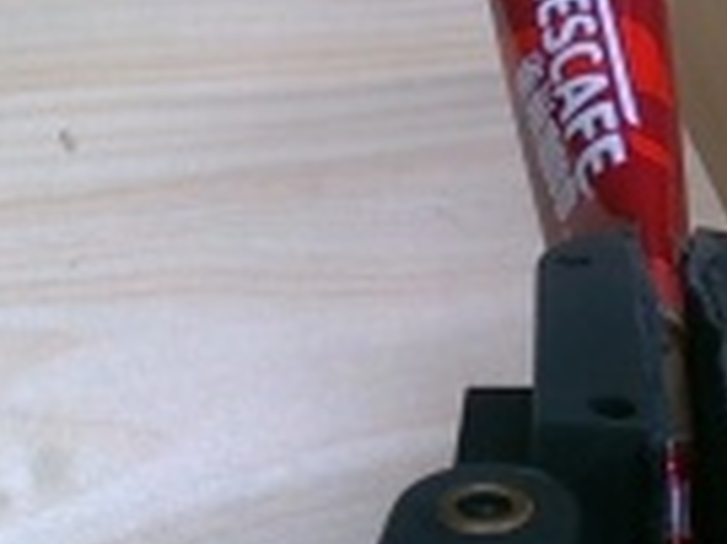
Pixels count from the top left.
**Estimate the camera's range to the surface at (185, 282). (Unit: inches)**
8 inches

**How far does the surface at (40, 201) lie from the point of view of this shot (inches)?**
9 inches

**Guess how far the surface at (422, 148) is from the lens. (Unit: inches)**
9 inches

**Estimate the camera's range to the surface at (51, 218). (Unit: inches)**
9 inches

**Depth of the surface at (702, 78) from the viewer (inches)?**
9 inches

